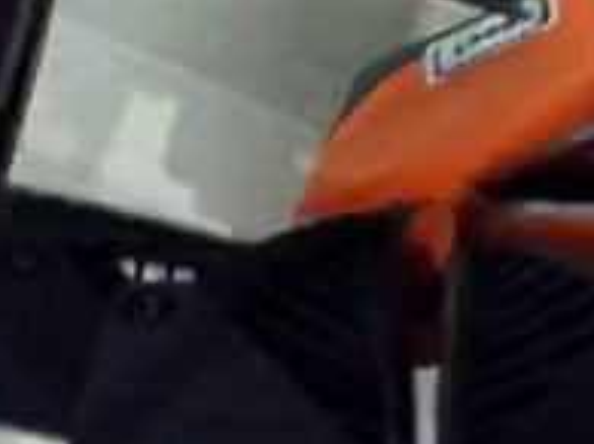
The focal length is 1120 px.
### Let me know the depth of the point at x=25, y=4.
Somewhere near 20.3cm.

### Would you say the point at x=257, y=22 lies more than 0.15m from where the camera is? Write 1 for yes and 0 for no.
1

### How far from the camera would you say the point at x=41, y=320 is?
About 21.3cm from the camera.

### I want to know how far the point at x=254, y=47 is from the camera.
Depth: 35.5cm.

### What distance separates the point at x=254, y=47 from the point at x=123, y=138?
roughly 5.6cm

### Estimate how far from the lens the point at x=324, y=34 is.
Around 34.5cm.

